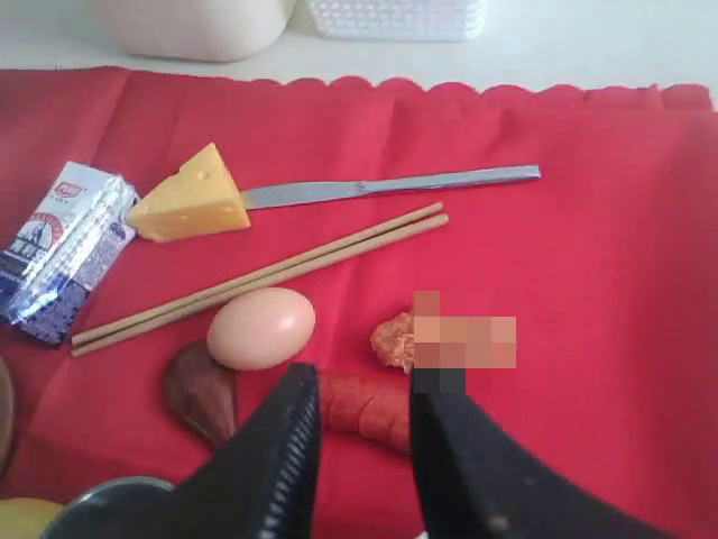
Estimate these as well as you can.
My fingers reach the sausage at pixel (375, 407) once I move 0.8 centimetres to the right, 9.2 centimetres down and 12.3 centimetres forward.
